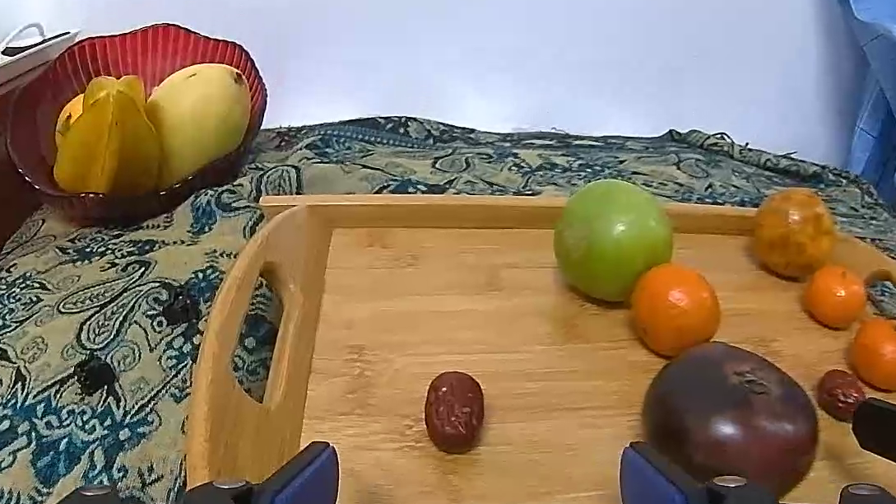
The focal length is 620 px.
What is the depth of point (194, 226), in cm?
36.9
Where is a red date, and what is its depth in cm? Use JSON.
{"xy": [454, 412], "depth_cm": 21.7}
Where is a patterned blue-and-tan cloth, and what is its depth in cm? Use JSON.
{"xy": [34, 319], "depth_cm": 28.7}
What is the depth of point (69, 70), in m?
0.43
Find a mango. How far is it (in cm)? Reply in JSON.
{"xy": [199, 118], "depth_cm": 38.6}
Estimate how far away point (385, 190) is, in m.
0.41
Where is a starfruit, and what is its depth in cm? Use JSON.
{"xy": [109, 138], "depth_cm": 33.6}
